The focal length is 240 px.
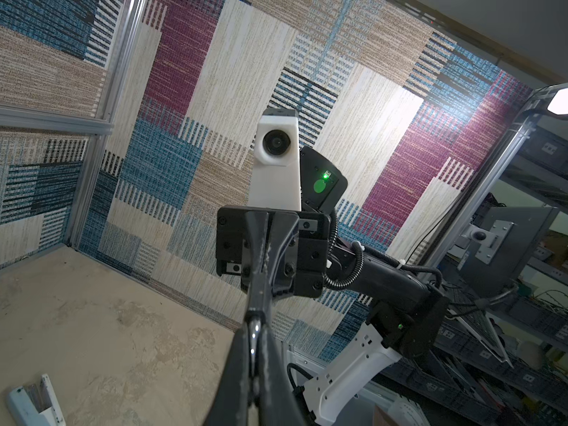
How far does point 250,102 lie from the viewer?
637mm

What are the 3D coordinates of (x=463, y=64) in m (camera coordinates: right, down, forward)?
(0.439, -0.345, 0.643)

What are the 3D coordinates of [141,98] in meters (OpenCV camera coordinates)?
(-0.406, -0.304, 0.627)

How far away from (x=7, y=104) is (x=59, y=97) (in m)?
0.110

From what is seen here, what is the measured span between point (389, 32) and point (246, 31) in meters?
0.356

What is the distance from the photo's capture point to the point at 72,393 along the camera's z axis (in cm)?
40.3

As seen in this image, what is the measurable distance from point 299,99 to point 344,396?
628 mm

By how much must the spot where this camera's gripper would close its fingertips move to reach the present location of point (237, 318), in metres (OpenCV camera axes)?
(-0.151, 0.289, 0.716)

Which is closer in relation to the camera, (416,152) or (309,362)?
(416,152)

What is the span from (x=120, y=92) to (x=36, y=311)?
1.822ft

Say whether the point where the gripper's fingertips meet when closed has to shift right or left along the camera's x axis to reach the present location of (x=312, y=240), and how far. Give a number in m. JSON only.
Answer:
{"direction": "right", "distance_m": 0.036}

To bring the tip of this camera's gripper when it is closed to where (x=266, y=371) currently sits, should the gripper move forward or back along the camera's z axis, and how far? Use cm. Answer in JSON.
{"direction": "back", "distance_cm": 2.4}

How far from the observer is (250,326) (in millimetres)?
91

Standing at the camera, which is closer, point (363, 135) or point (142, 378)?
point (142, 378)

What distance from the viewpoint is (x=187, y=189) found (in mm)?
695

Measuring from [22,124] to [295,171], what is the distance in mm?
553

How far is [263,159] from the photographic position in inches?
7.57

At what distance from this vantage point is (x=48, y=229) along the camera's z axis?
0.619 m

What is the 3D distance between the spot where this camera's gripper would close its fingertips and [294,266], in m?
0.108

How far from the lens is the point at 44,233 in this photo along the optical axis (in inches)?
24.05

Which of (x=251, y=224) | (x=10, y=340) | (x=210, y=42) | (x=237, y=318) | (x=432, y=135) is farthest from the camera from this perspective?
(x=237, y=318)

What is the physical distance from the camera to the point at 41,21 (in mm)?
388

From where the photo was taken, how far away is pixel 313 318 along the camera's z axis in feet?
2.684

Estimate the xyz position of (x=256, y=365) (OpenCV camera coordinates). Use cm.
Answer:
(-0.9, 4.4, 7.4)

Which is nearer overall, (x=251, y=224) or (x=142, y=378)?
(x=251, y=224)

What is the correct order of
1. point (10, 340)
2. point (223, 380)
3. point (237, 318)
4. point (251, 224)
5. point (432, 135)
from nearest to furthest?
point (223, 380) → point (251, 224) → point (10, 340) → point (432, 135) → point (237, 318)

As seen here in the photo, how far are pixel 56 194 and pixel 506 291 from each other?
1.132 metres
